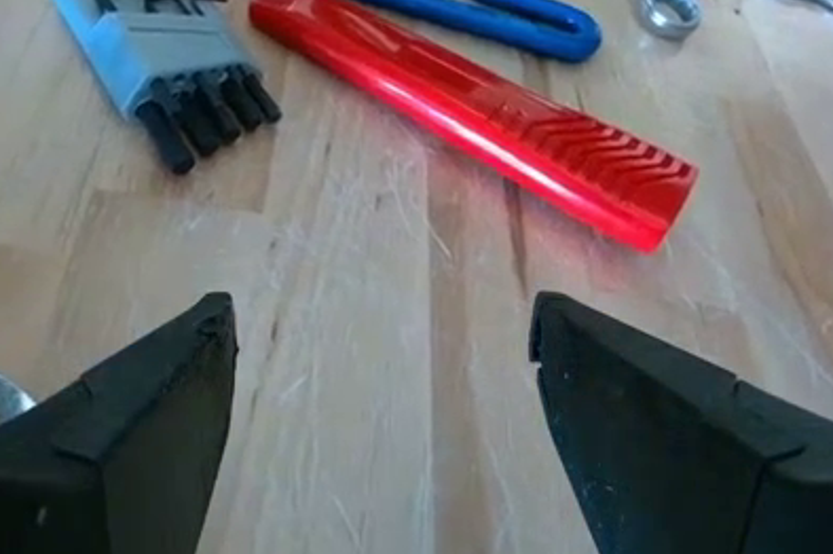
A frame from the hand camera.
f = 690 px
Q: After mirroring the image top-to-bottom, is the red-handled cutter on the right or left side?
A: right
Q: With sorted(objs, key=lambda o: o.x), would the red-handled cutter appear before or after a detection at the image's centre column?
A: after
